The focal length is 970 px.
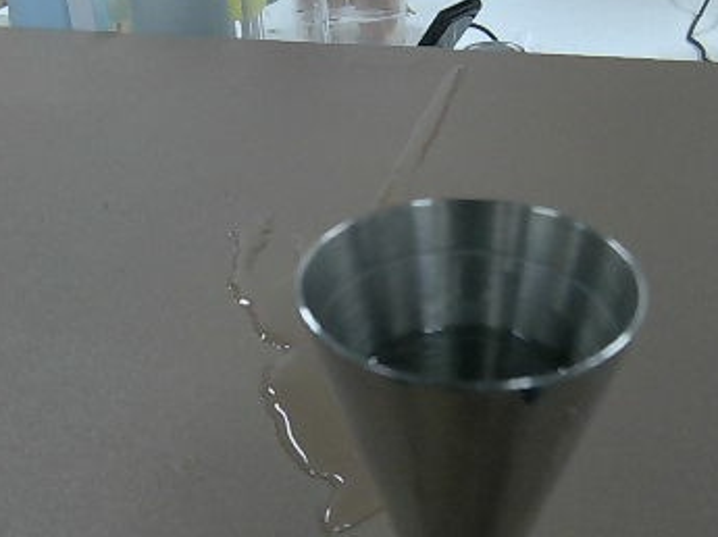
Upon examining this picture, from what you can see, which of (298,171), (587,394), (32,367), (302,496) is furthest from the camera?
(298,171)

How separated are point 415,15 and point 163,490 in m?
0.79

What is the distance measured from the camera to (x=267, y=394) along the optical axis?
11.86 inches

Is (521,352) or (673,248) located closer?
(521,352)

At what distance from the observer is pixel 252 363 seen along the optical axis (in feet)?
1.04

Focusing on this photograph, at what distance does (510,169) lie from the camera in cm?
43.0

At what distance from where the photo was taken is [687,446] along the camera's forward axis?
10.69 inches

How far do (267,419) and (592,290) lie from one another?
0.537 ft

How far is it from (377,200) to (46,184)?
0.506 ft

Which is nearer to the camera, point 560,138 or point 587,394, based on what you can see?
point 587,394

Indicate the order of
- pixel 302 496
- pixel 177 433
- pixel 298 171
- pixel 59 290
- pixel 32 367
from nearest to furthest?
pixel 302 496
pixel 177 433
pixel 32 367
pixel 59 290
pixel 298 171

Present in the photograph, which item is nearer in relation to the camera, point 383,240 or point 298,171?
point 383,240

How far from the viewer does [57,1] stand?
0.68 m

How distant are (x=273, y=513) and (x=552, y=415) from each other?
0.13 meters

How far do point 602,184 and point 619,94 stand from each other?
0.10m

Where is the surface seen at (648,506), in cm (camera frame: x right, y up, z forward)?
(7.5, -6.2, 25.3)

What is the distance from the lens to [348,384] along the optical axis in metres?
0.15

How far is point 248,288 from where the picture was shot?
1.166 feet

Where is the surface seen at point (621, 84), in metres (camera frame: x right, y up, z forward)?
(0.138, 0.097, 0.512)

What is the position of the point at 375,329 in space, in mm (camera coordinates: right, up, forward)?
(3, -10, 154)

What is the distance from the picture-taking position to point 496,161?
1.443 feet

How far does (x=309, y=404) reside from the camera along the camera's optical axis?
295mm

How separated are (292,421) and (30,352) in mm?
100
